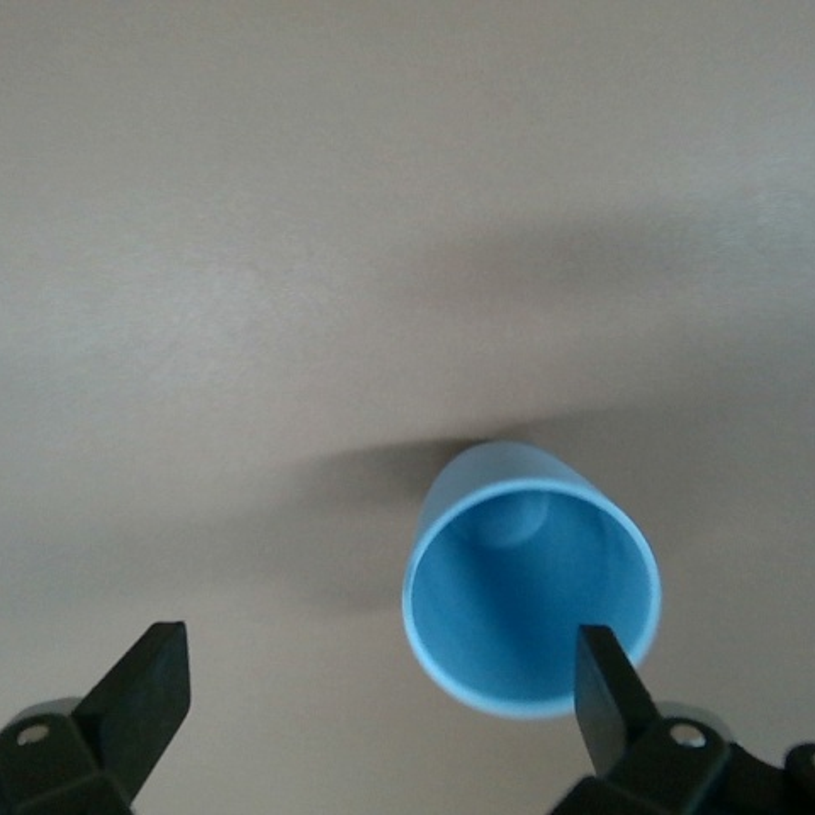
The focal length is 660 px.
Query: Is the blue cup @ (532, 579) left or right of the robot hand?
Result: right
Query: In gripper-forward terms, how far away is the blue cup @ (532, 579) from the tips?
Result: 10.6 cm
